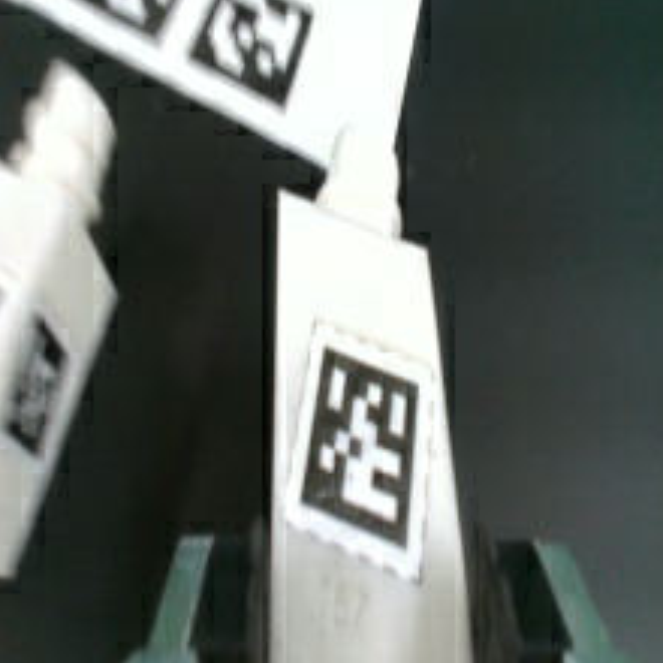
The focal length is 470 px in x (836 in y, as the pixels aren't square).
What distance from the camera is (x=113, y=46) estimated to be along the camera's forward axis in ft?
0.722

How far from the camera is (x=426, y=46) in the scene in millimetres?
253

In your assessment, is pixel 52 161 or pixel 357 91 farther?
pixel 357 91

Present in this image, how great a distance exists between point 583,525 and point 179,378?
145 mm

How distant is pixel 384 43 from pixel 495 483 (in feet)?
0.471

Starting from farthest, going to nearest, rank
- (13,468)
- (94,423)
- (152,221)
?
(152,221) > (94,423) > (13,468)

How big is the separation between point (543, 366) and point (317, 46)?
13.7 cm

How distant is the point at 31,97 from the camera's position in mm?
203

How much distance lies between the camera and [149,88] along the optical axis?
214mm

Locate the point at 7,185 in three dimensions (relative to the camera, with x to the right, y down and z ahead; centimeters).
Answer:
(-9.5, -2.4, 14.0)

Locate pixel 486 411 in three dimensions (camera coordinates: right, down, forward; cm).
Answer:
(5.9, 1.7, 17.9)

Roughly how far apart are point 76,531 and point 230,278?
7.1cm

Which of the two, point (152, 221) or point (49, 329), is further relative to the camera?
point (152, 221)

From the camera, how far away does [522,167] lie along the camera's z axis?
229 mm

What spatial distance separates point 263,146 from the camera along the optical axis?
8.31 inches

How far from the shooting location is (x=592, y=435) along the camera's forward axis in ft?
0.595

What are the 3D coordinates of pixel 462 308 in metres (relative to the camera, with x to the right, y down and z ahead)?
(0.054, -0.005, 0.194)

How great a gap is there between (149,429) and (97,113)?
6.3 centimetres

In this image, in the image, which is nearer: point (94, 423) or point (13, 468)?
point (13, 468)

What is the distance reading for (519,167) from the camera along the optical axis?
0.228 metres

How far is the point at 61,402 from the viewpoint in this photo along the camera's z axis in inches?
6.00

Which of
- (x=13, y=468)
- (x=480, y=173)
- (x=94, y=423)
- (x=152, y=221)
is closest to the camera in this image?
(x=13, y=468)

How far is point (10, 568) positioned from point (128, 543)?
0.104 feet
